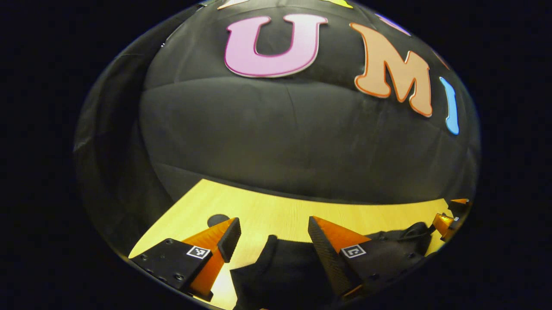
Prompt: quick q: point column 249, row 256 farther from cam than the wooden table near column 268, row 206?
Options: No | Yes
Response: No

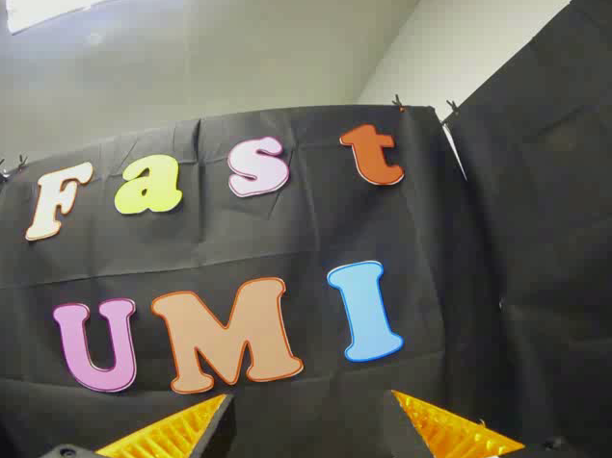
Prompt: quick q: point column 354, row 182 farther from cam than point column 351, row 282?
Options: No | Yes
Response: Yes

